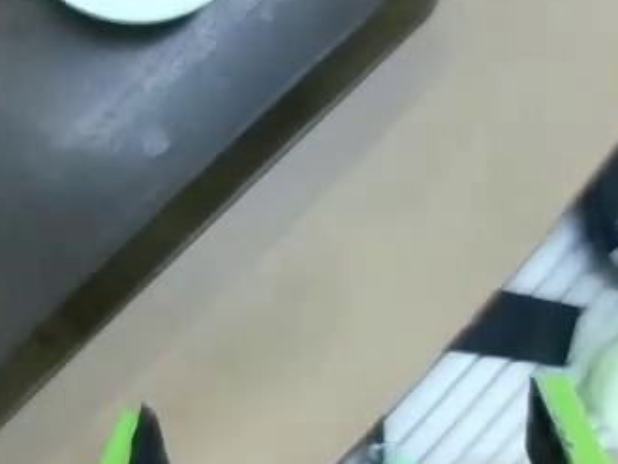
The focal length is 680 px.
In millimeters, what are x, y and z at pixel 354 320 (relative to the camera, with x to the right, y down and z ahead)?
(25, 50, 383)

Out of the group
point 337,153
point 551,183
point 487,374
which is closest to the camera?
point 337,153

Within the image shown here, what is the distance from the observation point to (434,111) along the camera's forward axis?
384mm

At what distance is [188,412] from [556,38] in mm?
318

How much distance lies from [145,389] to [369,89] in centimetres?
20.2

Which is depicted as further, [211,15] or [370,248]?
[370,248]

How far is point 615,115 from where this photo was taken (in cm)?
43.0

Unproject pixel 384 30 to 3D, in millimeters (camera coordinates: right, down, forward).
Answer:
(40, -106, 351)

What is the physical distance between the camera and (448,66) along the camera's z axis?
38.4 cm

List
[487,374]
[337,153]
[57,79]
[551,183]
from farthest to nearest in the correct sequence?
[487,374] > [551,183] > [337,153] > [57,79]

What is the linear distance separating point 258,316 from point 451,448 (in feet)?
1.006

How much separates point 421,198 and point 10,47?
0.778 feet

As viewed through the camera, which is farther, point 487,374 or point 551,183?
point 487,374

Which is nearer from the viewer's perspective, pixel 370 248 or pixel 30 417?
pixel 30 417

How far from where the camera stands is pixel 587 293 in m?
0.616

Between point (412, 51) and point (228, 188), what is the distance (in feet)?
0.446

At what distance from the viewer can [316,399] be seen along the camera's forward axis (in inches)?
14.99

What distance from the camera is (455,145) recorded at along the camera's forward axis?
15.41 inches

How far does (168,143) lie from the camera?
33.4cm

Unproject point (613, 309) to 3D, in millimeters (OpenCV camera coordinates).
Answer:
(300, 81, 630)

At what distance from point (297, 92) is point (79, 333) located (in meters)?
0.163

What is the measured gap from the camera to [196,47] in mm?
332

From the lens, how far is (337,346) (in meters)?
0.381
